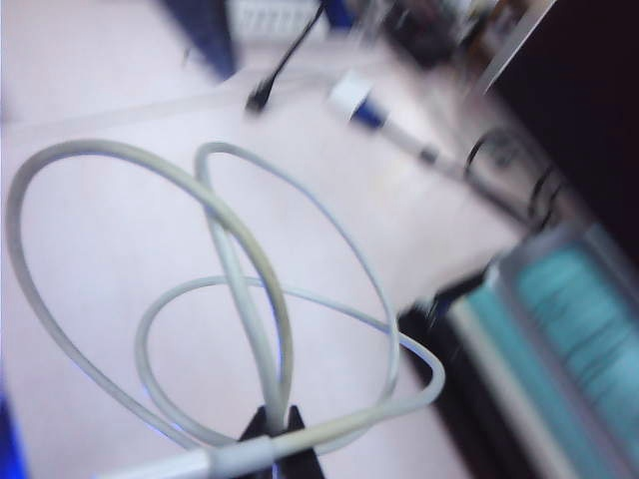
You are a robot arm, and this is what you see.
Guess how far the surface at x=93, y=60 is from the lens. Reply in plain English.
Close to 20.6 inches.
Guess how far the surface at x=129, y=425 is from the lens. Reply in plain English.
Close to 14.4 inches.
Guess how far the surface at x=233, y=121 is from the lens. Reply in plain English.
Close to 21.2 inches.
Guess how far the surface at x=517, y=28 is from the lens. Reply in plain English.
Close to 21.5 inches.
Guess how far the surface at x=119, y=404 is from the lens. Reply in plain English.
Close to 14.6 inches.
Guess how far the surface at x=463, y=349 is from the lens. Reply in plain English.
Close to 16.8 inches.
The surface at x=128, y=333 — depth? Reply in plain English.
Depth: 15.7 inches.
